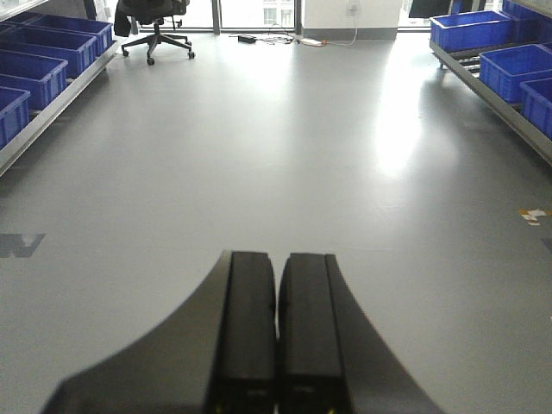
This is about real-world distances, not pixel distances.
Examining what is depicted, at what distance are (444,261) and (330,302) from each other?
1.542 meters

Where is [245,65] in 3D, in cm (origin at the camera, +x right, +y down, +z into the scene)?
(-15.7, -98.5, 340.6)

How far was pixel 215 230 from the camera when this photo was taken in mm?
1667

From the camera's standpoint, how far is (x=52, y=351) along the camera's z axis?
123.3cm

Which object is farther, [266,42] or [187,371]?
[266,42]

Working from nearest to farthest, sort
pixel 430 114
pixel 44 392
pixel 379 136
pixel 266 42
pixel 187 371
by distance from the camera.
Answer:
pixel 187 371 < pixel 44 392 < pixel 379 136 < pixel 430 114 < pixel 266 42

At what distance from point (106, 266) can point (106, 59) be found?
2.023 metres

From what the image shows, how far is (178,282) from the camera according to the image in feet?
4.732

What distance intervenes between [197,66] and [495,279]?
8.768 feet

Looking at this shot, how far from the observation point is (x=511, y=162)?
206.0 cm

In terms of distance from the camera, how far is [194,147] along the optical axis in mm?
2263

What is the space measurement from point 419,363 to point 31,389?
3.378 ft

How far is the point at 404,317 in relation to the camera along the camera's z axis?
51.12 inches

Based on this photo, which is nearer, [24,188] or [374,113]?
[24,188]

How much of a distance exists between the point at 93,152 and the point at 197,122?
0.605 metres

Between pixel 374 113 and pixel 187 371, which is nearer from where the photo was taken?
pixel 187 371

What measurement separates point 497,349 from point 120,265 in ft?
3.961

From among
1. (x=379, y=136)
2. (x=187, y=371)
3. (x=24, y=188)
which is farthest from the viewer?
(x=379, y=136)

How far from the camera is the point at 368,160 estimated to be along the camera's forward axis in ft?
6.884

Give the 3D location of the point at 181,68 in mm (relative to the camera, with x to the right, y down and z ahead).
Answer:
(-656, -949, 3382)

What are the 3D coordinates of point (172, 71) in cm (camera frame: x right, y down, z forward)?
(-71.1, -91.3, 332.4)

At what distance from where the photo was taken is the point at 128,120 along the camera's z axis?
2.569 meters

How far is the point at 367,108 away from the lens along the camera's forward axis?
8.682ft
